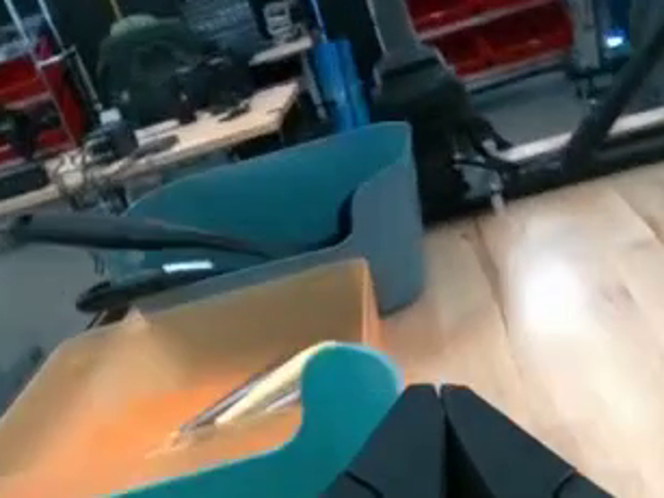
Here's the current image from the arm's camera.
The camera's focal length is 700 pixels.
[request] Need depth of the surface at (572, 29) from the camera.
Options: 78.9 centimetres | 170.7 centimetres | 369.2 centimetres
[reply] 369.2 centimetres
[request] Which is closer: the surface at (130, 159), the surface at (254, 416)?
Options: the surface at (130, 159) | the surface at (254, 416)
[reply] the surface at (254, 416)
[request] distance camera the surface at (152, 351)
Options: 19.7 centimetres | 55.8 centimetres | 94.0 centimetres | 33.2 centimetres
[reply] 55.8 centimetres
